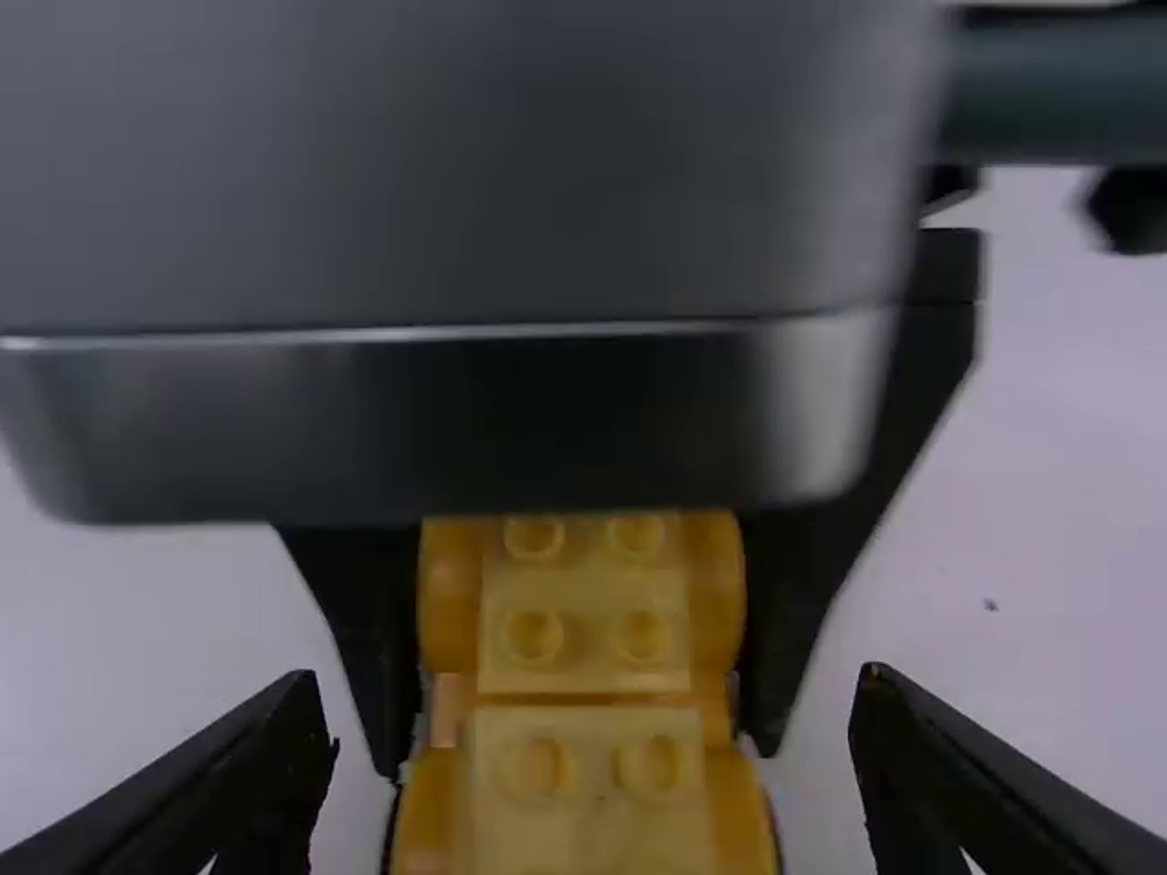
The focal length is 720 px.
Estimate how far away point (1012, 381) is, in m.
0.179
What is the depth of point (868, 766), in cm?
8.9
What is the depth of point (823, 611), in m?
0.112
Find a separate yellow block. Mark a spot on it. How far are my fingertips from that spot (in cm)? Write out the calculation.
Where the fingertips would meet: at (590, 708), depth: about 9.5 cm
Separate yellow block: at (573, 792), depth: about 9.4 cm
Ahead = object depth - fingertip depth = 9.4 - 9.5 = -0.1 cm
Right of the fingertips: about -0.2 cm
Down from the fingertips: about 1.1 cm
Total distance = sqrt(ahead^2 + right^2 + down^2) = sqrt((-0.1)^2 + (-0.2)^2 + 1.1^2) = 1.1 cm
